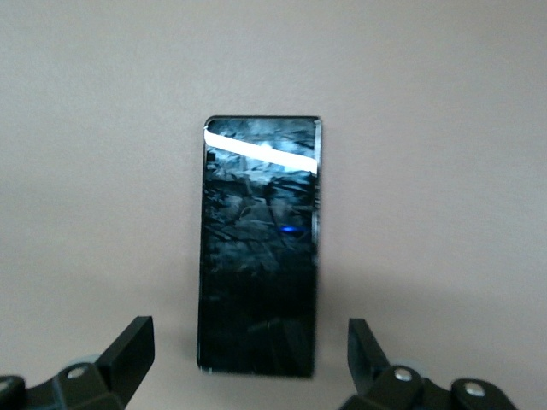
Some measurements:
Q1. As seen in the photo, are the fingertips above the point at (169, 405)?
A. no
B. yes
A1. B

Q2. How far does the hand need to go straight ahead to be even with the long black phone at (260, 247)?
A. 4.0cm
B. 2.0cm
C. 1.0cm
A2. A

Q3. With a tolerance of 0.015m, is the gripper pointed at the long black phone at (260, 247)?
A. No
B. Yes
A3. A

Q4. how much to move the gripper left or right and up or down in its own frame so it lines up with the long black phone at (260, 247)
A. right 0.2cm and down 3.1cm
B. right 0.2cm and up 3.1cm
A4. B

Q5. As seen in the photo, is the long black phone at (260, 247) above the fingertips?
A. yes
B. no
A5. A

